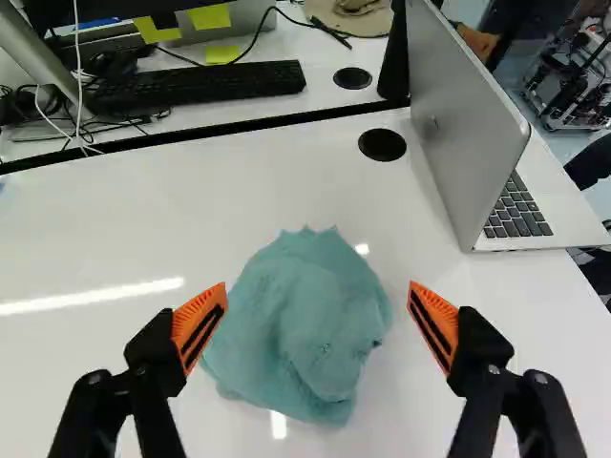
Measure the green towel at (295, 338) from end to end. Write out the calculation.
Physical span ≈ 21.2 cm
Opposite edges: (266, 407), (340, 237)
Span in pixels = sqrt((340 - 266)^2 + (407 - 237)^2) = 185 px
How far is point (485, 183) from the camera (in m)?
0.206
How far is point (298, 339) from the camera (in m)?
0.228
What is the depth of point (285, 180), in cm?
38.3
